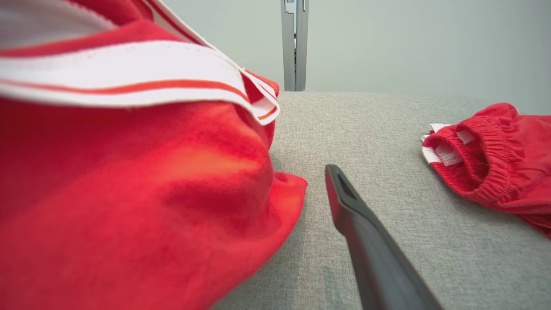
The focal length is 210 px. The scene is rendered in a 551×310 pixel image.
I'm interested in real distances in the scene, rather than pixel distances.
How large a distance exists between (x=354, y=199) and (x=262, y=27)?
603mm

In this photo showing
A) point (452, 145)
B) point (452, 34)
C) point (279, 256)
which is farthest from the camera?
point (452, 34)

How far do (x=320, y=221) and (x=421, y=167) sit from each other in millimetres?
127

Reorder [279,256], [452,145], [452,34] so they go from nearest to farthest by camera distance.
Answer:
[279,256] < [452,145] < [452,34]

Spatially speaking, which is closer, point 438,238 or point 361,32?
point 438,238

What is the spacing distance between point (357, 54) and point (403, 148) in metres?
0.458

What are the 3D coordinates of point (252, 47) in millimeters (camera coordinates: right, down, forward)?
(-63, -303, 599)

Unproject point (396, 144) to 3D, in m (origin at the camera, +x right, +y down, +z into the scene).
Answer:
(0.139, -0.011, 0.240)

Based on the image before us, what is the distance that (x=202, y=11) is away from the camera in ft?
1.819

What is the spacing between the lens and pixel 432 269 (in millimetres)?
140

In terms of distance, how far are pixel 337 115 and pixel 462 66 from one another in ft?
1.857

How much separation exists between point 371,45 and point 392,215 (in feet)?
1.822

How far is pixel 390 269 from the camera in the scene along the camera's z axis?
0.059 m

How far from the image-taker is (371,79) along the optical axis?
629 mm

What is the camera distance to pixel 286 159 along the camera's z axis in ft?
0.738

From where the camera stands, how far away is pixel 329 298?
13.1cm

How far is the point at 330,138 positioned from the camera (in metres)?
0.249

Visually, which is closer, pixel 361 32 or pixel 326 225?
pixel 326 225

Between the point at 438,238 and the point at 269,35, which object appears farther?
the point at 269,35

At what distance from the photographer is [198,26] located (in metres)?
0.581

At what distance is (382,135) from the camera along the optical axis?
25.3 centimetres

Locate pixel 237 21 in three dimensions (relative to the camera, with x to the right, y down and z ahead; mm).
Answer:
(-98, -354, 561)

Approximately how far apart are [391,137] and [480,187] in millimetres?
109
